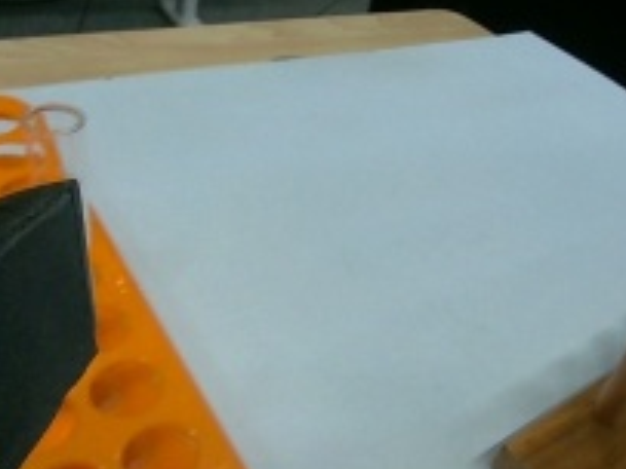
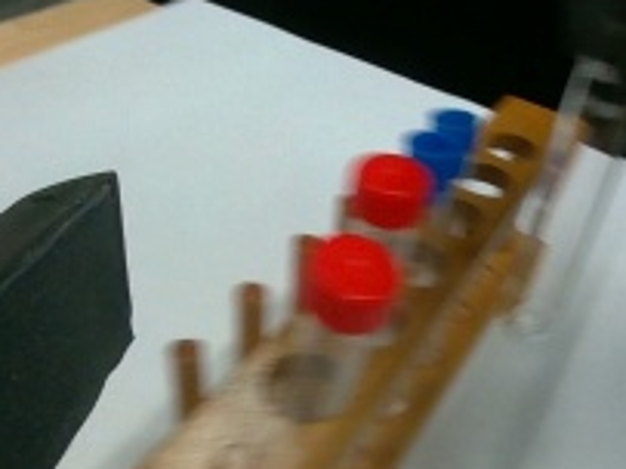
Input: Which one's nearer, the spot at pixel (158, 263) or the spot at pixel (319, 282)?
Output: The spot at pixel (319, 282).
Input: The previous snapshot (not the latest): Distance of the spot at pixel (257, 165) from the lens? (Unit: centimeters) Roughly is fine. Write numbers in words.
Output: Thirty-six centimetres.
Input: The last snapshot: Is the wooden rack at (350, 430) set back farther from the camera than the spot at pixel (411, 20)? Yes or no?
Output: No.
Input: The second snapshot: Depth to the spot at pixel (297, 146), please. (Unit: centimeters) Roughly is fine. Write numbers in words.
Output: Forty-two centimetres.
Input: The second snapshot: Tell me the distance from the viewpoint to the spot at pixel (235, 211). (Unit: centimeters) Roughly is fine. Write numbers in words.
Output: Thirty-six centimetres.
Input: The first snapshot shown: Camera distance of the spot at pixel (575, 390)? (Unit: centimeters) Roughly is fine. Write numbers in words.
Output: Twenty-eight centimetres.
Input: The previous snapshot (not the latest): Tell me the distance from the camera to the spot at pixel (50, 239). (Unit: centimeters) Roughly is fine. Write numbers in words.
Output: Eight centimetres.
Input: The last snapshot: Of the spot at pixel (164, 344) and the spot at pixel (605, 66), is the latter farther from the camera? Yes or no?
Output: No.
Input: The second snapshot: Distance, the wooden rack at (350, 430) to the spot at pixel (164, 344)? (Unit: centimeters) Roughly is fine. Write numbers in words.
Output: Fourteen centimetres.
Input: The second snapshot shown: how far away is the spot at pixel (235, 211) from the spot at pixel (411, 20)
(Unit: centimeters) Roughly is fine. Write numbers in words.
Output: Seventy-eight centimetres.
